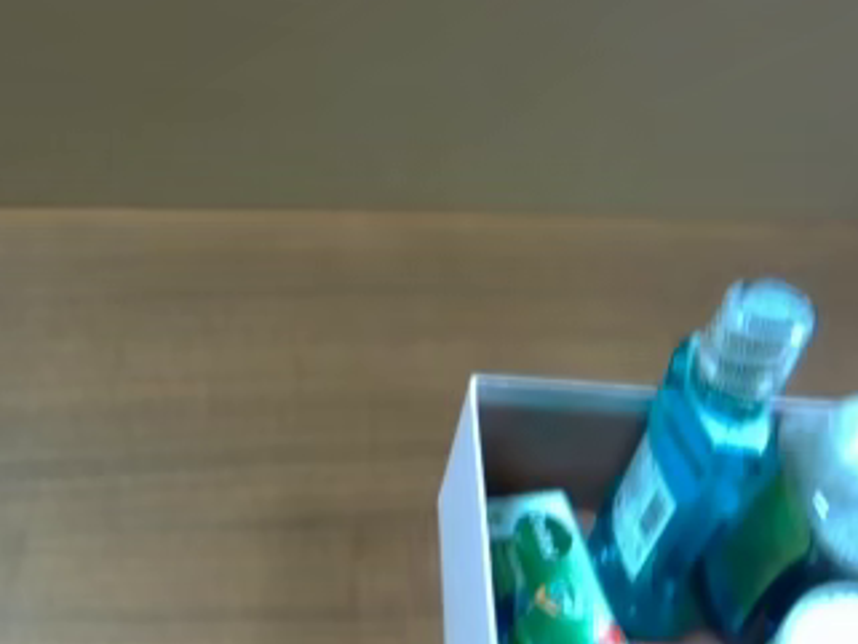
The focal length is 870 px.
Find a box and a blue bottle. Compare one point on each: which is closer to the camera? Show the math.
Box: pixel (549, 431), depth ≈ 40.5 cm
Blue bottle: pixel (698, 471), depth ≈ 33.3 cm
Depths: 33.3 < 40.5
Closer to the camera: blue bottle
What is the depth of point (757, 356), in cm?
29.6
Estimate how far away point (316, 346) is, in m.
0.533
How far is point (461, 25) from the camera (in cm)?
53.3
